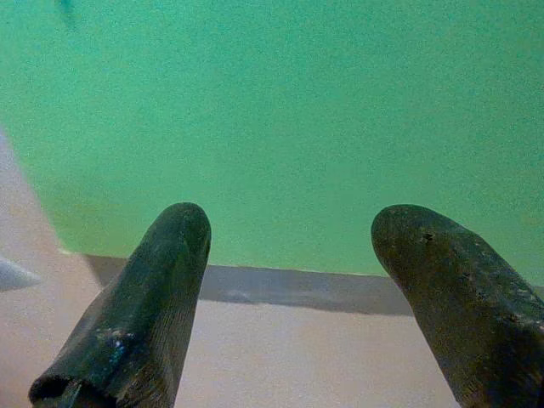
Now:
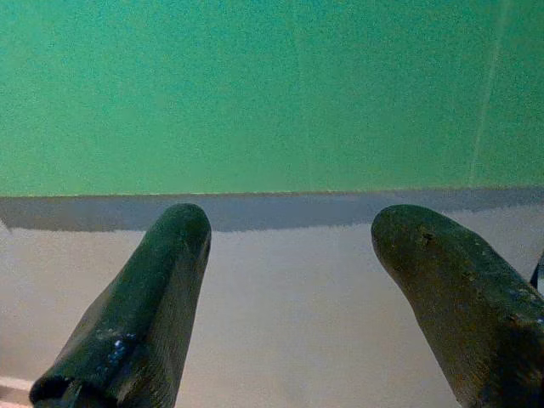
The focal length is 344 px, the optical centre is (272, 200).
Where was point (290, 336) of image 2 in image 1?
out of view
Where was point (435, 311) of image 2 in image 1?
on the gripper
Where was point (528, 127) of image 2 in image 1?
out of view
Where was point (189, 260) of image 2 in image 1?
on the gripper
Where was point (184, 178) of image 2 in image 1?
hidden
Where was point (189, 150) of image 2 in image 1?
hidden
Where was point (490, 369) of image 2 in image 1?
on the gripper
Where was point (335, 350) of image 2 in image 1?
out of view
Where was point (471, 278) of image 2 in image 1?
on the gripper
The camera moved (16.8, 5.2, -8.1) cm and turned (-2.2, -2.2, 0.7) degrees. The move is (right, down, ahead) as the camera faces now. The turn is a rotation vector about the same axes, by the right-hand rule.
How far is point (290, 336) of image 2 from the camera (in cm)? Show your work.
In image 1: out of view, so can't triangulate
Depth ≈ 40.8 cm
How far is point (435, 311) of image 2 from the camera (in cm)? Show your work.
In image 1: it moves with the camera, so can't triangulate
Depth ≈ 7.7 cm
